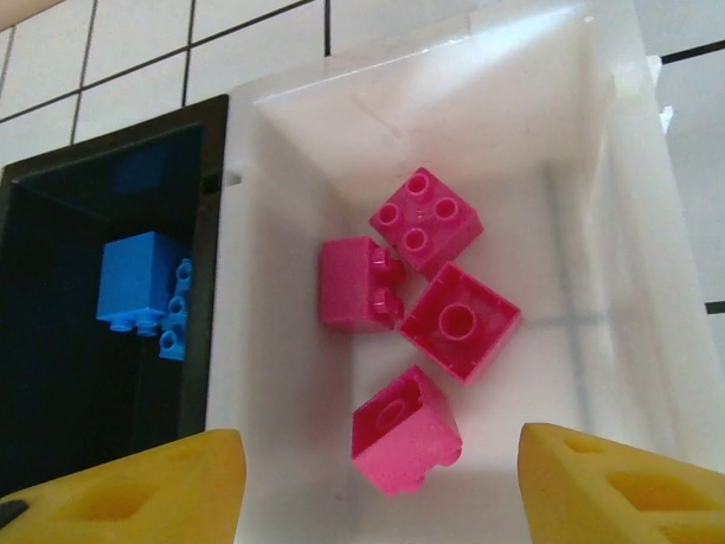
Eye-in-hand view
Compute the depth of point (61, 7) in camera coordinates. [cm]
Approx. 38 cm.
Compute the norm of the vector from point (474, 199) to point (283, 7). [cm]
Approx. 18 cm.
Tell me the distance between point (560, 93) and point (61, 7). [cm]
Approx. 42 cm.
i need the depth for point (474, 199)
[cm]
Approx. 20 cm.
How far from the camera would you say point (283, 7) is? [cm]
Approx. 28 cm.
